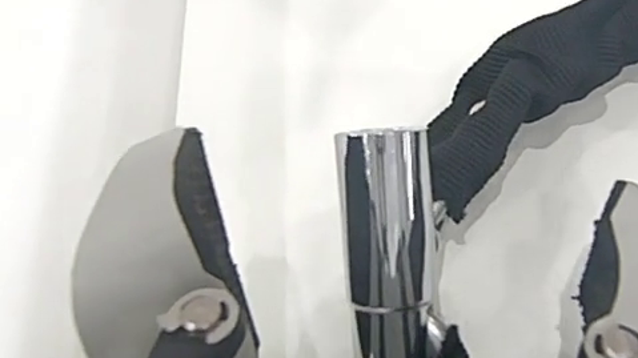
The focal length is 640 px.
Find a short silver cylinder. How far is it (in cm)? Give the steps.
Position in the image: (385, 194)
Edges: (347, 267), (437, 260)
Apparent size = √((437 − 347)² + (267 − 260)²) = 90 px
True size ≈ 1.6 cm
Distance = focal length × true size ÷ apparent size = 640 × 1.6 ÷ 90 = 11.4 cm
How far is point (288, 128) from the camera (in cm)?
17.8
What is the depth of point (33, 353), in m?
0.118
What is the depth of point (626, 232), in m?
0.113
